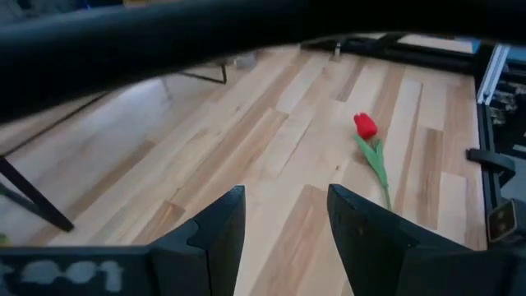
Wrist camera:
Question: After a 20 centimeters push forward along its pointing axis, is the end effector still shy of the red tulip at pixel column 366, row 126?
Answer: Yes.

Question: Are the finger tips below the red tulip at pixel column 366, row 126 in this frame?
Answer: Yes.

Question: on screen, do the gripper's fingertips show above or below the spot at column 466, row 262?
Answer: Above.

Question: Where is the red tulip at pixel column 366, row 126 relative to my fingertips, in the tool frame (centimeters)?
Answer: 16.0 centimeters right, then 5.9 centimeters down, then 33.9 centimeters forward.

